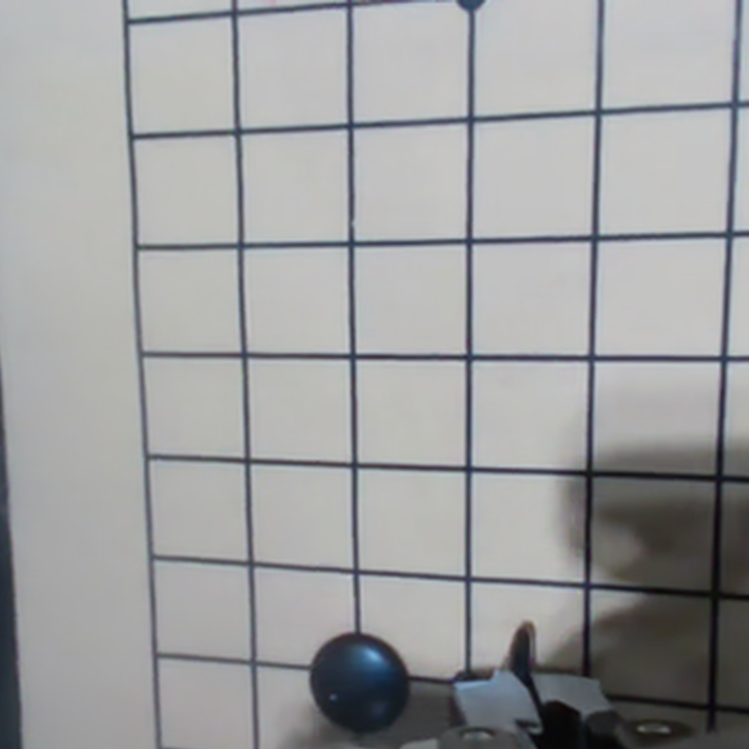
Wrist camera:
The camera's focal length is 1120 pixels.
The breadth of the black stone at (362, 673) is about 22 mm.
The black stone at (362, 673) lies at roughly 238 mm from the camera.
